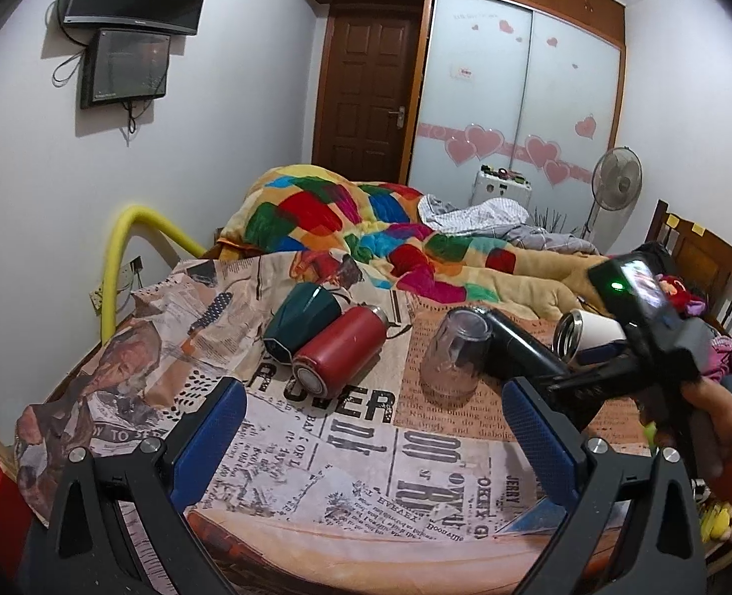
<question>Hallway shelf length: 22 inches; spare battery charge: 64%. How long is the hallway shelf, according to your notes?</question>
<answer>22 inches</answer>
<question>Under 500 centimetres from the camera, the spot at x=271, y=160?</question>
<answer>Yes</answer>
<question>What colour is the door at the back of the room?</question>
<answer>Dark brown</answer>
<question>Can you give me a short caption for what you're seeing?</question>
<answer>Several bottles and cups lie on a newspaper-print bedsheet in a bedroom, with a gripper in front.</answer>
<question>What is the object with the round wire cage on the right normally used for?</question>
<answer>Blowing air to cool people</answer>
